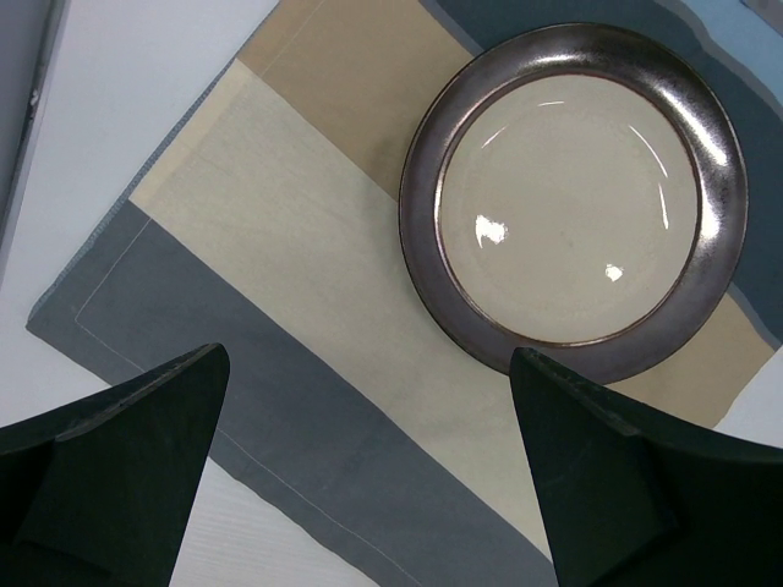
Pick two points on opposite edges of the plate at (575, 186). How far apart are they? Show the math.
Actual size ~ 22.2 cm
Edge pixels: (401, 182), (745, 220)
Apparent size = sqrt((745 - 401)**2 + (220 - 182)**2) = 346 px
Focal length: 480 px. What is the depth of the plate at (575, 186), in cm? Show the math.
Depth = focal length * actual size / apparent size = 480 * 22.2 / 346 = 30.8 cm
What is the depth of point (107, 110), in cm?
29.2
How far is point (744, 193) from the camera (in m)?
0.300
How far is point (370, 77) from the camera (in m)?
0.299
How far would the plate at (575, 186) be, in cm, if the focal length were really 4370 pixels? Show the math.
Depth = focal length * actual size / apparent size = 4370 * 22.2 / 346 = 280.4 cm
